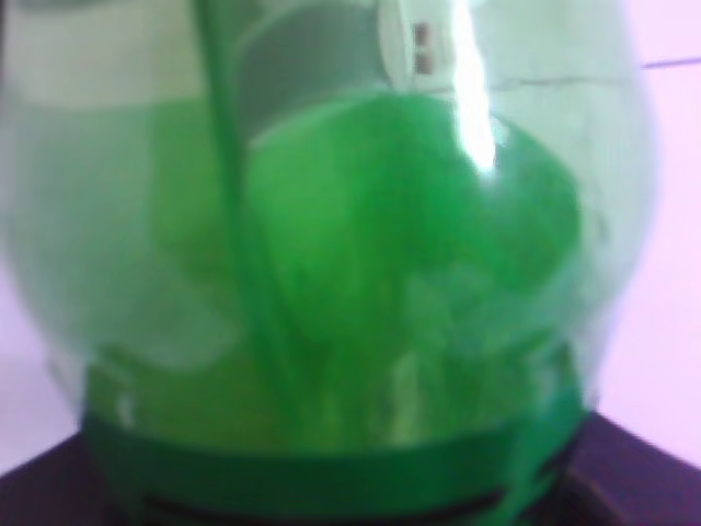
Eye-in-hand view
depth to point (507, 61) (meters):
0.324
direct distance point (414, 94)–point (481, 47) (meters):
0.052
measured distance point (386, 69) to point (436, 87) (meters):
0.031
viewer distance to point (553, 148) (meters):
0.315
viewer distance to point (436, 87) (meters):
0.314
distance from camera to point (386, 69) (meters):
0.310
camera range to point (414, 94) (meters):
0.311
